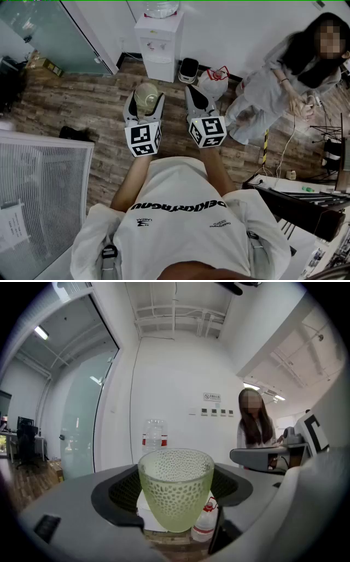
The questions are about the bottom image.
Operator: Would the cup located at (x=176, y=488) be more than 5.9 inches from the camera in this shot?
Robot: No.
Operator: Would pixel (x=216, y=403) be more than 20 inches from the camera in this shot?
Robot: Yes.
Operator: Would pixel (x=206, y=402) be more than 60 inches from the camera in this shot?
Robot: No.
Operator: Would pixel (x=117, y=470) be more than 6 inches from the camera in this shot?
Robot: No.
